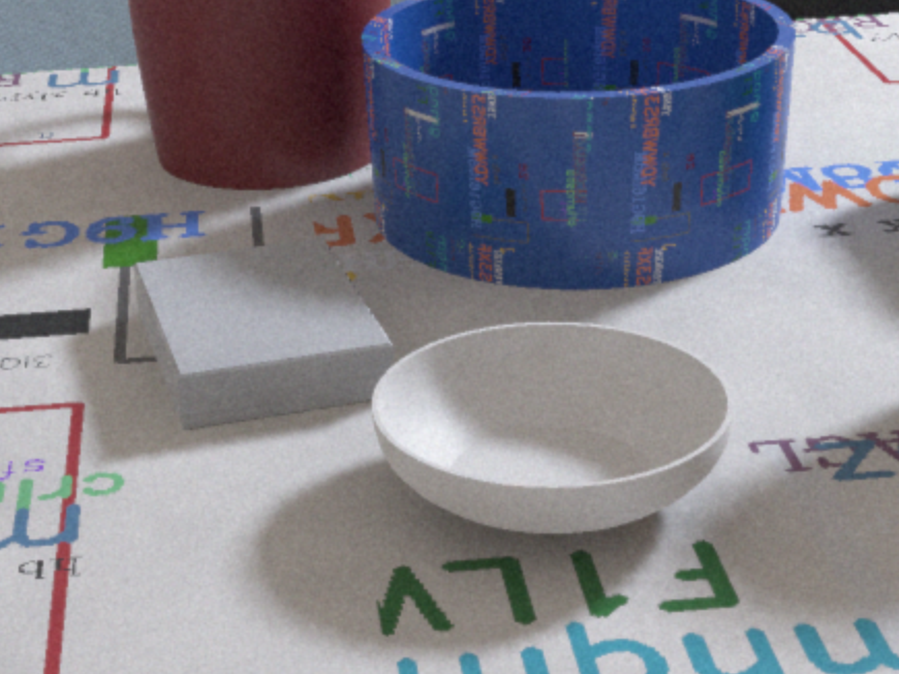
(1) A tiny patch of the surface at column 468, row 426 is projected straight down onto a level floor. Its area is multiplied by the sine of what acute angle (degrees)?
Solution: 59°
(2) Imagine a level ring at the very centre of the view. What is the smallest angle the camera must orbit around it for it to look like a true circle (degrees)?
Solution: 65°
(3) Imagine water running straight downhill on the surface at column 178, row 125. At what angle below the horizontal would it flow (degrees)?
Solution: 84°
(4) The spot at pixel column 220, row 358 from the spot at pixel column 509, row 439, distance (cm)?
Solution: 7.7cm
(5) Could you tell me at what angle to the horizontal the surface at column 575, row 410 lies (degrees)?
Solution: 31°
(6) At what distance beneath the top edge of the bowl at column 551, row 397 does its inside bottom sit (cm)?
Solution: 2.1cm
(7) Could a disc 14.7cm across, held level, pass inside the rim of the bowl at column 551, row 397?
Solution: No
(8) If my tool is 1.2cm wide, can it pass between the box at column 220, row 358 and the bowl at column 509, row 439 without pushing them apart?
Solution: Yes
